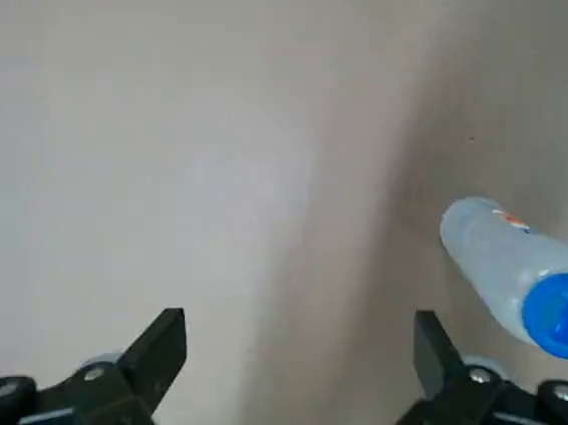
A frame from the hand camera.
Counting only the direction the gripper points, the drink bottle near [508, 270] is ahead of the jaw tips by 17 centimeters.
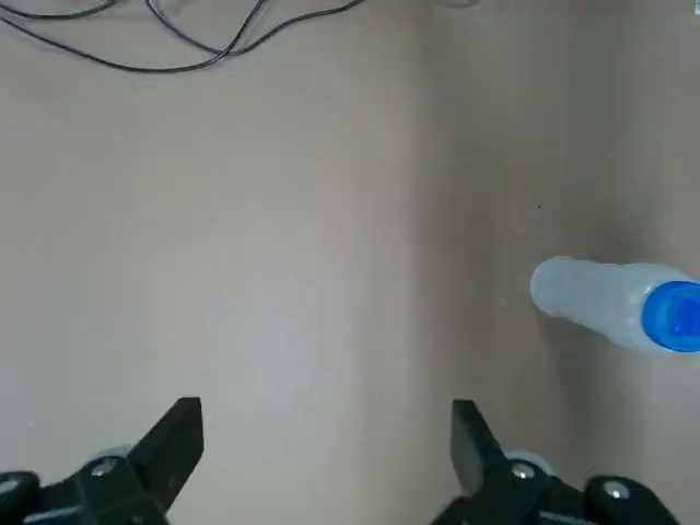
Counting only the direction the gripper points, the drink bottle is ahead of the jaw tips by 27 centimeters.
